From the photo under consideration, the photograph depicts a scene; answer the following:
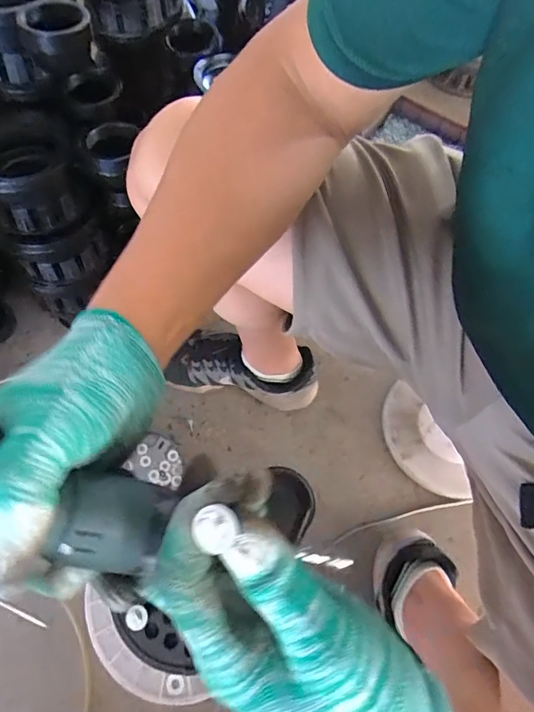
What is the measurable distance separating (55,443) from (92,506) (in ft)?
0.122

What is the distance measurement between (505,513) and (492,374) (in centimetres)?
11.9

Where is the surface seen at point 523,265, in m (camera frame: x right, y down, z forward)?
(0.149, -0.054, 0.284)

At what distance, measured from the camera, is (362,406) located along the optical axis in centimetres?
80.5

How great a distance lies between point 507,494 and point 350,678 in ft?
0.884

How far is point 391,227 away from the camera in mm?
407

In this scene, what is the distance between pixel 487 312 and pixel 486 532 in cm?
21.9

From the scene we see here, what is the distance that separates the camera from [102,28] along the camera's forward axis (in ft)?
1.834

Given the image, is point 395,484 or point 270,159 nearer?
point 270,159

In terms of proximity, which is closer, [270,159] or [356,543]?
[270,159]

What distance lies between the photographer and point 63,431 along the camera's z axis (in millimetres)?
177

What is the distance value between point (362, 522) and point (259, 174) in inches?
23.42

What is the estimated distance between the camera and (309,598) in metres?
0.189

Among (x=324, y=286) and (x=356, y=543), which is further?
(x=356, y=543)

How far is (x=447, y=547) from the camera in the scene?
0.737 metres

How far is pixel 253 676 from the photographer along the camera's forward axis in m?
0.188

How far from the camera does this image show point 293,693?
0.183 meters

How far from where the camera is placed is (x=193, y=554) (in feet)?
0.612

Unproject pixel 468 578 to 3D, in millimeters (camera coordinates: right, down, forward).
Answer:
(284, 317, 709)

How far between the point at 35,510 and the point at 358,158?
359 mm

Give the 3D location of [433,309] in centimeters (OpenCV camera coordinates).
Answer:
(14.4, -4.2, 41.9)

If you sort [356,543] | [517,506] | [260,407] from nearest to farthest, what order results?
1. [517,506]
2. [356,543]
3. [260,407]

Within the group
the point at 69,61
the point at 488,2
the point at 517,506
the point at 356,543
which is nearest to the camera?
the point at 488,2
